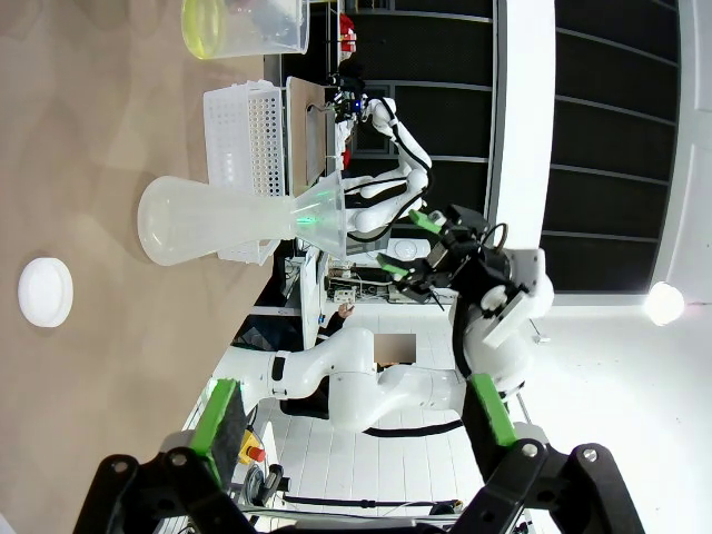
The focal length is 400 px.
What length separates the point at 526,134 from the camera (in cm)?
405.9

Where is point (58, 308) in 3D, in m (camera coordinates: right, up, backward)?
(-0.229, -0.027, -0.252)

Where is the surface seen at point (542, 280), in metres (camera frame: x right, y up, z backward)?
(0.250, -0.009, -0.496)

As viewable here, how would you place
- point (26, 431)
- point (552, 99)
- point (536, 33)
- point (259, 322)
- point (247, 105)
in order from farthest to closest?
point (552, 99), point (536, 33), point (259, 322), point (247, 105), point (26, 431)

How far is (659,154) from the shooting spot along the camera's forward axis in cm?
418.7

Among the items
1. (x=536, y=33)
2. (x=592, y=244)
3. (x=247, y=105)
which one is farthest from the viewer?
(x=592, y=244)

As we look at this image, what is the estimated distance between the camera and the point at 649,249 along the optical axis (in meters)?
4.857

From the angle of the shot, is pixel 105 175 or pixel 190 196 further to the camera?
pixel 190 196

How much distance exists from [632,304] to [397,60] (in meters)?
4.712

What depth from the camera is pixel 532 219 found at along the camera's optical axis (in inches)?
179.30

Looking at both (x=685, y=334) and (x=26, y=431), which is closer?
(x=26, y=431)

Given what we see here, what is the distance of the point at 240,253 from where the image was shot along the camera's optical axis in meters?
0.620

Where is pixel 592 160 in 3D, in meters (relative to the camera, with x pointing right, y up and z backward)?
(2.969, 1.415, -4.274)

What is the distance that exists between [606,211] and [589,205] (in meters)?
0.337

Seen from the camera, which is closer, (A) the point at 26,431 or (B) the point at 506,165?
(A) the point at 26,431

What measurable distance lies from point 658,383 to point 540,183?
2717 millimetres

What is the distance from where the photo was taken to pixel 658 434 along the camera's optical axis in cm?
280.2

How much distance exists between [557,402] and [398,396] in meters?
3.324

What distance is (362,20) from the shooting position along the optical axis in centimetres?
373.1

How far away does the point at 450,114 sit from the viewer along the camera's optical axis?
4.249m

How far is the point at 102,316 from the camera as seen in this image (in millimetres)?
326

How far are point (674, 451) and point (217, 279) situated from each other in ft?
13.201

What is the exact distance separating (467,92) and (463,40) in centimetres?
61.1
